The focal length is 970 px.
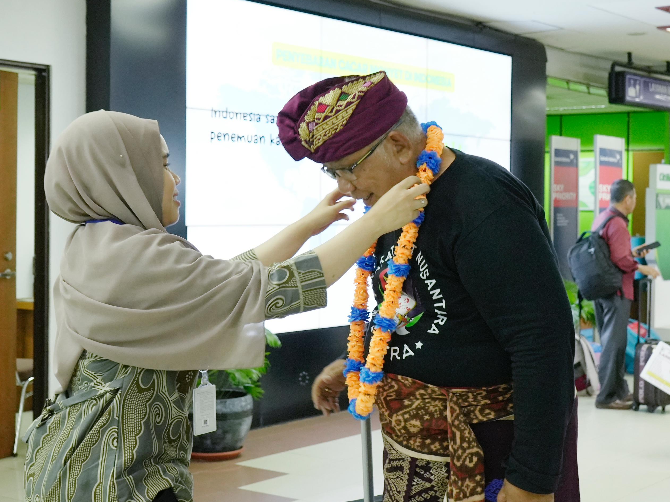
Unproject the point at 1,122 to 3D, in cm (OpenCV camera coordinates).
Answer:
(-195, -75, 575)

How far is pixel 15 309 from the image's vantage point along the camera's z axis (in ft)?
19.3

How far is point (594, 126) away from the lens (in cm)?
1382

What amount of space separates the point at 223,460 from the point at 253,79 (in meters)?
2.53

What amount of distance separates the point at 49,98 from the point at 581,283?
3998 millimetres

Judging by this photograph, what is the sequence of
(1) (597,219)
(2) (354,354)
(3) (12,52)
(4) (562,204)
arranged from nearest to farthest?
(2) (354,354)
(3) (12,52)
(1) (597,219)
(4) (562,204)

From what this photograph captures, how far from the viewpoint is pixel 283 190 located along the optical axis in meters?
6.79

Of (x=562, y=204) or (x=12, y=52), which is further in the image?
(x=562, y=204)

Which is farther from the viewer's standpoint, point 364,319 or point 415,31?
point 415,31

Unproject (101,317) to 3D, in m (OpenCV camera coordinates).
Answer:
(-0.41, 0.12, 1.73)

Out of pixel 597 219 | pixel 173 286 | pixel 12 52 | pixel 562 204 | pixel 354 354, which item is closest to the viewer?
pixel 173 286

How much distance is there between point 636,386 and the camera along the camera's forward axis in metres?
7.23

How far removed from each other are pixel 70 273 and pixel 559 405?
92 cm

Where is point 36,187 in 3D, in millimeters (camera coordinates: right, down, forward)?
(-1731, -368, 5724)

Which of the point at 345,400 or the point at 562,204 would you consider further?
the point at 562,204

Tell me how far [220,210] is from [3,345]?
1.55m

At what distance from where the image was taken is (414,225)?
1.88 m

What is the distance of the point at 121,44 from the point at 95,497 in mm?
4396

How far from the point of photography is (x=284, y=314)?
69.7 inches

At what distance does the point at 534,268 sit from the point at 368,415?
0.49 metres

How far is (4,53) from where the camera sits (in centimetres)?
540

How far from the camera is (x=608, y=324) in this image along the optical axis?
23.6ft

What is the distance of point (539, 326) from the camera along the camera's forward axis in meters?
1.71
